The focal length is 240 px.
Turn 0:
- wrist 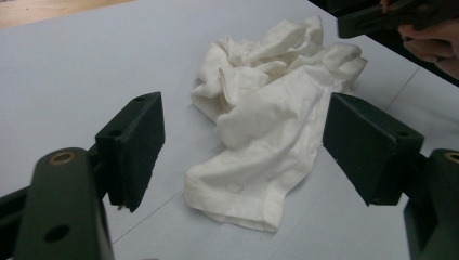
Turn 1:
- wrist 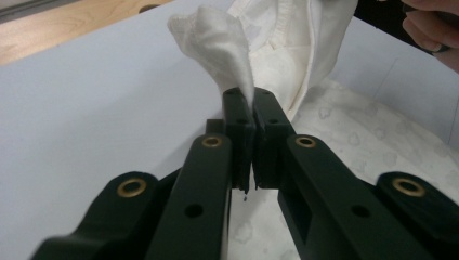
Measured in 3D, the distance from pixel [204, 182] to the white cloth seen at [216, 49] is 68 mm.
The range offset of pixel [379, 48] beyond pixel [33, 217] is 202 mm.
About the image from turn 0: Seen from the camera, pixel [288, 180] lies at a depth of 234 mm.
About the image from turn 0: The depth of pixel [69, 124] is 224 mm.
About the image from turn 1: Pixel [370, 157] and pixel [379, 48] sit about 224 mm from each other.
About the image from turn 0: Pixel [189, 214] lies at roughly 197 mm from the camera.
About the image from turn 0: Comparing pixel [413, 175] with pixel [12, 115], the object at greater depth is pixel [12, 115].
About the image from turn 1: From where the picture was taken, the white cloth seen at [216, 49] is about 108 mm away.
